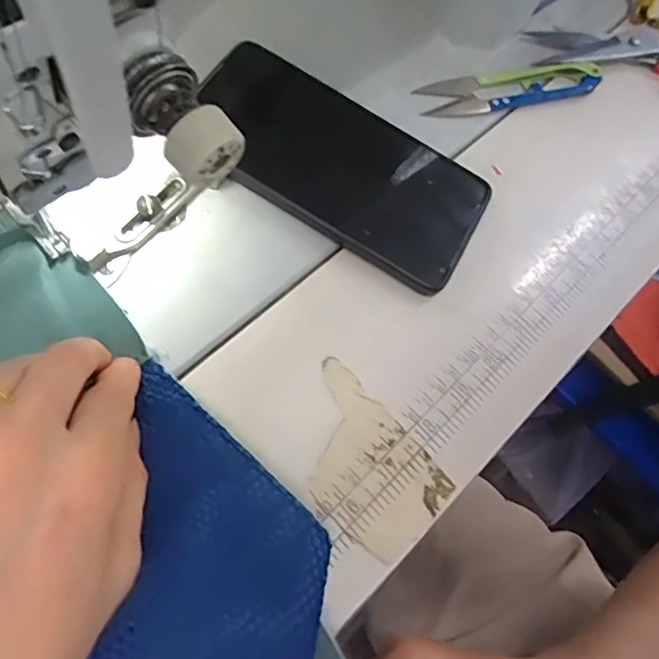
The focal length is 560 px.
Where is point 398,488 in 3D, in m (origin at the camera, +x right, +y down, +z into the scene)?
(0.030, 0.071, 0.257)

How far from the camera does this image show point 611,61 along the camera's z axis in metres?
0.368

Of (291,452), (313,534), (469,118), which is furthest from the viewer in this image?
(469,118)

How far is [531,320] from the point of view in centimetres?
29.8

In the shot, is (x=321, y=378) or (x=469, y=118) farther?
(x=469, y=118)

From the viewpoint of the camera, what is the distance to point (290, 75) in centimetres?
30.0

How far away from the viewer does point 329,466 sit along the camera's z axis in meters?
0.253

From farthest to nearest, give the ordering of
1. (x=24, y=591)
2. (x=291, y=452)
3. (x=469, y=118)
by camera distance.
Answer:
(x=469, y=118)
(x=291, y=452)
(x=24, y=591)

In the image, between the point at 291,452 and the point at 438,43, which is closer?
the point at 291,452

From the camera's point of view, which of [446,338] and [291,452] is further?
[446,338]

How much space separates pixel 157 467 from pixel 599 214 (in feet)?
0.913

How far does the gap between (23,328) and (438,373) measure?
0.631ft

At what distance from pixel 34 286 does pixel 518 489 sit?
683 millimetres

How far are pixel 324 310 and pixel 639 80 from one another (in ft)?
0.902

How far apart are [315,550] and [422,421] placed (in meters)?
0.080

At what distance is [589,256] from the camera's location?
319 millimetres

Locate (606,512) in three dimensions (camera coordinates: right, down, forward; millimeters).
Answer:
(410, 271, 880)

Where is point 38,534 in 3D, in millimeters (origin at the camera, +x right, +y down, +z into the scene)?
(-79, 55, 150)

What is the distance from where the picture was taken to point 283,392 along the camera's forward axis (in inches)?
10.18

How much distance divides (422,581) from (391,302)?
0.803ft

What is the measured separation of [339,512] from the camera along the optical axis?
0.814 feet

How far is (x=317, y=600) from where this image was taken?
0.713 feet

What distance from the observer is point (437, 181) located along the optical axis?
296 mm
